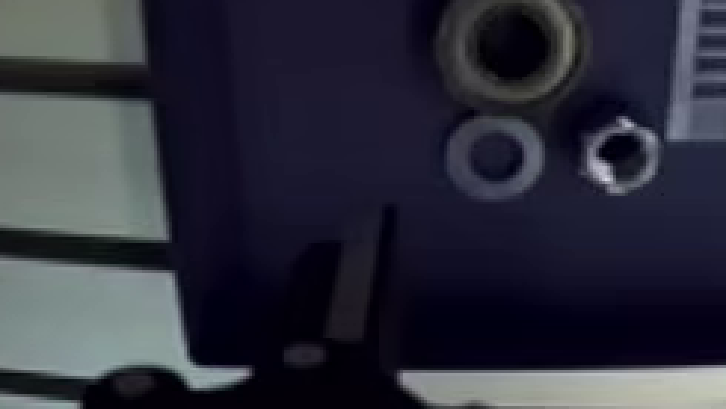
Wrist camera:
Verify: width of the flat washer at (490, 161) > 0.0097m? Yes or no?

yes

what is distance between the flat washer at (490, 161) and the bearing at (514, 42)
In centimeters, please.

Around 3.2cm.

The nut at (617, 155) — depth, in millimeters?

Approximately 267mm.

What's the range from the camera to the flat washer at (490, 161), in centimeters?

It's 27.3cm away.

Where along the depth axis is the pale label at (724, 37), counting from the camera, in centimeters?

Close to 26.1cm.

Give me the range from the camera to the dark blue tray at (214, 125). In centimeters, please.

Somewhere near 25.9cm.

